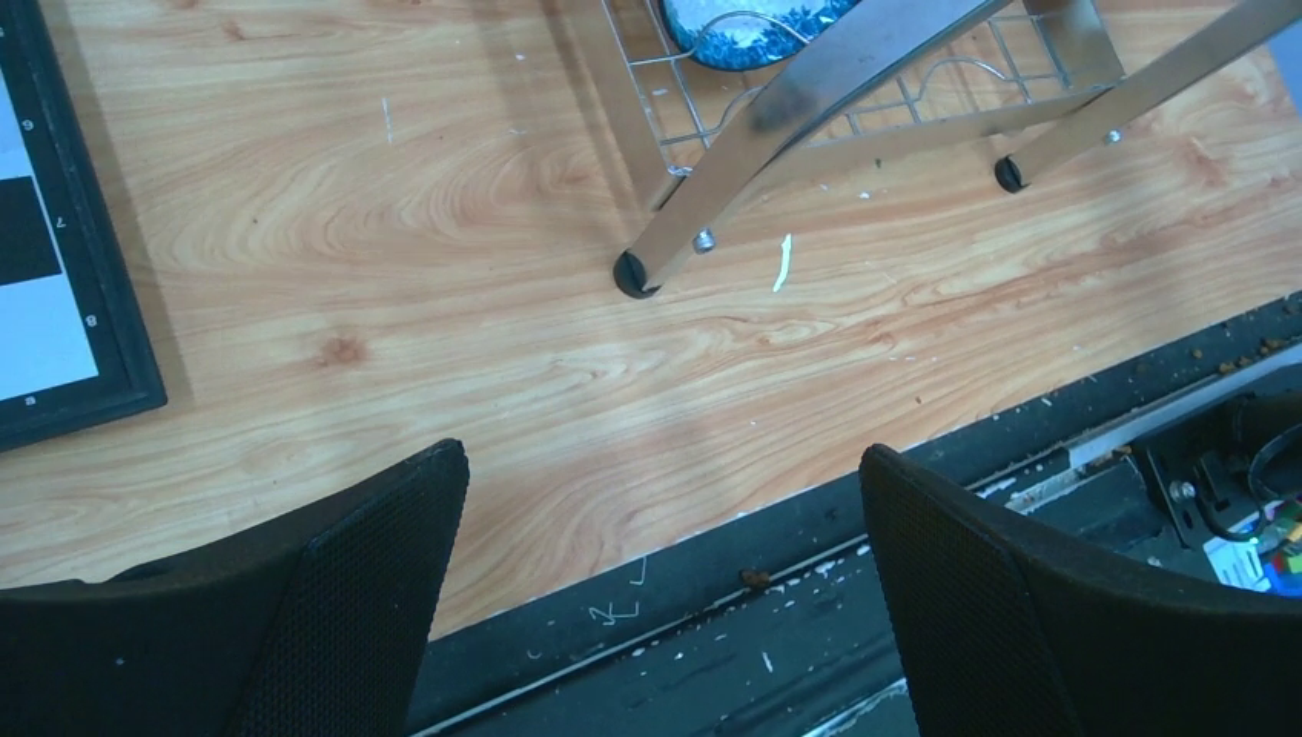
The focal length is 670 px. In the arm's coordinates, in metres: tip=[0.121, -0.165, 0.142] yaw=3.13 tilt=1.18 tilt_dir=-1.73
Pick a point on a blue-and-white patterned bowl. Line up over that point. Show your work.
Blue-and-white patterned bowl: pixel (743, 45)
Going straight down, the gripper lands at: (545, 503)
Offset right in the image ≈ 0.068 m
Offset up in the image ≈ 0.210 m
Image right, in the arm's axes = (cos(yaw), sin(yaw)) = (cos(3.13), sin(3.13)) = (-1.000, 0.012)
Image up, in the arm's axes = (-sin(yaw), cos(yaw)) = (-0.012, -1.000)
Move = offset right · image right + offset up · image up = 0.068 · (-1.000, 0.012) + 0.210 · (-0.012, -1.000) = (-0.071, -0.209) m
Target = tip + move = (0.121, -0.165) + (-0.071, -0.209) = (0.050, -0.374) m
Length of the move = √((-0.071)² + (-0.209)²) = 0.221 m
Already lined up (within 0.02 m)? 0.221 ≥ 0.02, so no
